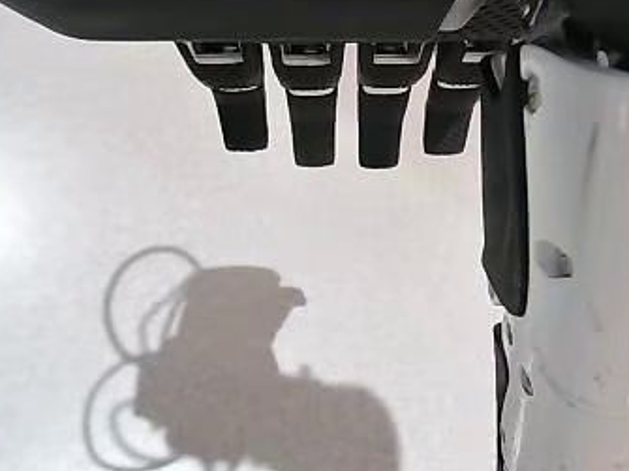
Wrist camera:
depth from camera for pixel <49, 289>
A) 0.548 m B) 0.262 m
A
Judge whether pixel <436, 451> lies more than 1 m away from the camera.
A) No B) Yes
A
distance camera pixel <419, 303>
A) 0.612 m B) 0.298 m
A
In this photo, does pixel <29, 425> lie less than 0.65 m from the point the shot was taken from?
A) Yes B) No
A
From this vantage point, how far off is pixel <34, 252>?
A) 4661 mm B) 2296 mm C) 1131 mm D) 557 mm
D
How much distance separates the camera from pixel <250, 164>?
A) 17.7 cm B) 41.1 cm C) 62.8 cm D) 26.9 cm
C
